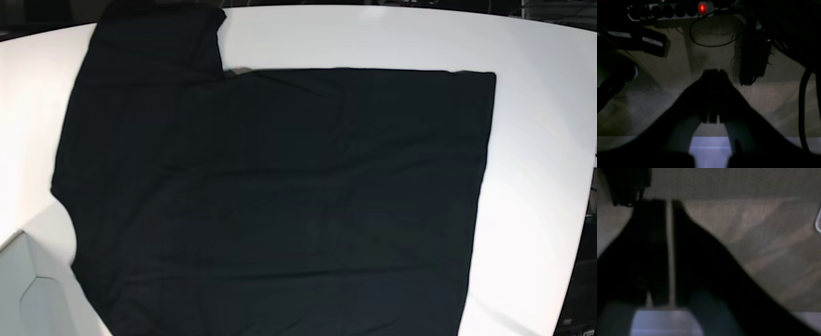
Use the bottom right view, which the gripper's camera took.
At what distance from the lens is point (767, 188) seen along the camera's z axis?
699 mm

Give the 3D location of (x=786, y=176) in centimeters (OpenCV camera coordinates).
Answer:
(19.5, -19.6, 68.0)

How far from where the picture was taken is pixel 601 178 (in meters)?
0.635

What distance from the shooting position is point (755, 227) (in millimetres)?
805

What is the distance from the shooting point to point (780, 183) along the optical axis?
0.696 metres

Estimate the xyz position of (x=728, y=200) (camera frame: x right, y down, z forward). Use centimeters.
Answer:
(5.2, -14.5, 71.7)

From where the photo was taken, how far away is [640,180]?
611mm

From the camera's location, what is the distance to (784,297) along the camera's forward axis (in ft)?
3.712

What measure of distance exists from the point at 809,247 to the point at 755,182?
346 mm

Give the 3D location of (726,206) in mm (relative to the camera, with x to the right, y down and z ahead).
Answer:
(45, -131, 732)

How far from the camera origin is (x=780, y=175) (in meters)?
0.676

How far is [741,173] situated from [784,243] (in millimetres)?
319

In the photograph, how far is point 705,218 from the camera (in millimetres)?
758

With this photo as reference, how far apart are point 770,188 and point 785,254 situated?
0.956ft

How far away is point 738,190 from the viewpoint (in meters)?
0.696

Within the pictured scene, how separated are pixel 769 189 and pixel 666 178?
27.9cm
